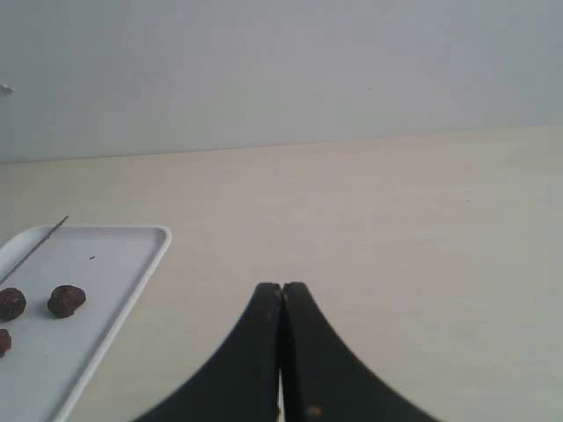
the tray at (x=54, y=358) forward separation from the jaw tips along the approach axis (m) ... 0.19
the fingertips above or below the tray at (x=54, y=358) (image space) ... above
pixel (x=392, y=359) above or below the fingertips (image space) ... below
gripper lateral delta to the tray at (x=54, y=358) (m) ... 0.18 left
